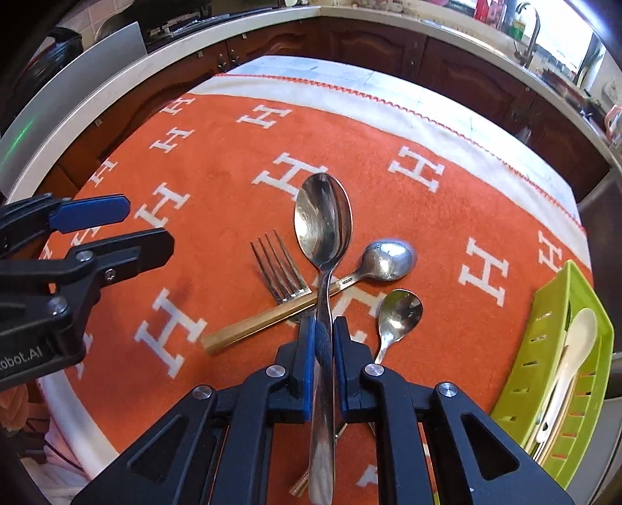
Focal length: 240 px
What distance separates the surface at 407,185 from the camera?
That's 0.185 meters.
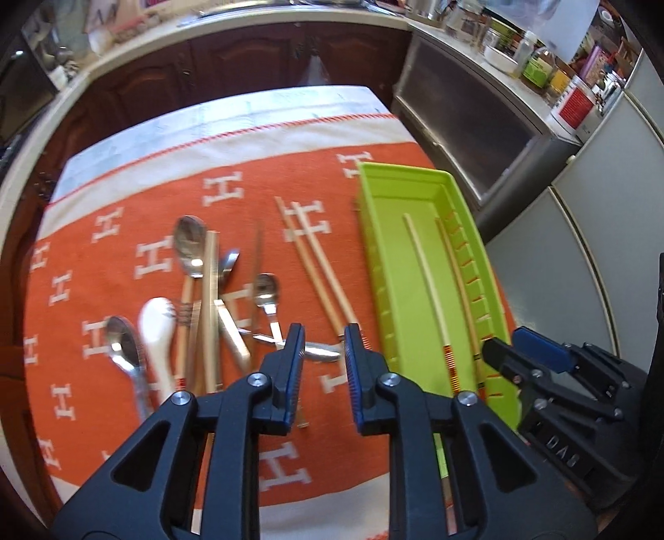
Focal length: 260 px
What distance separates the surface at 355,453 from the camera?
That's 0.177 meters.
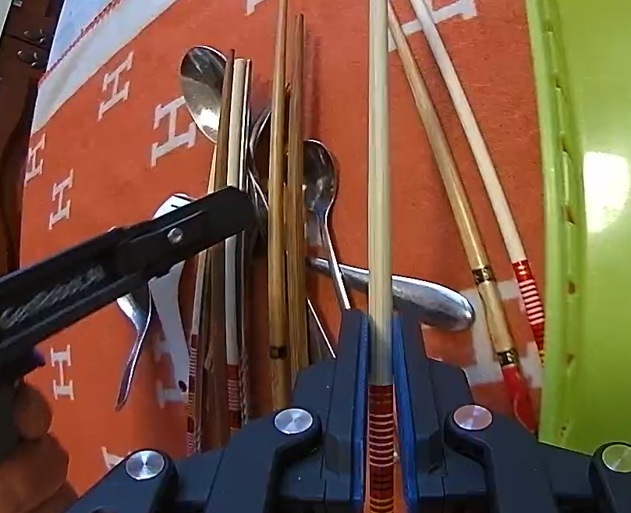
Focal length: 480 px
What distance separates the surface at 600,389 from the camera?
That's 0.131 meters.
